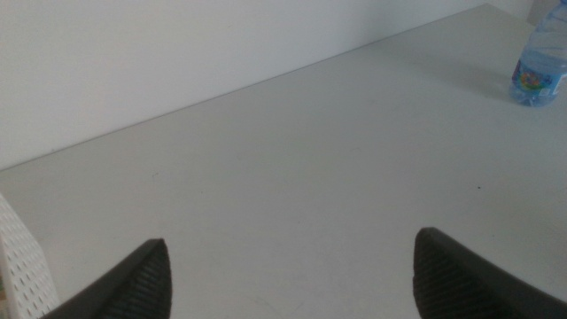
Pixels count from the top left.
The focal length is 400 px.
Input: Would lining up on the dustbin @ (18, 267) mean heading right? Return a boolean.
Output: false
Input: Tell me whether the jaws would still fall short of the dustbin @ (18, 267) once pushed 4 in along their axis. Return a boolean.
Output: true
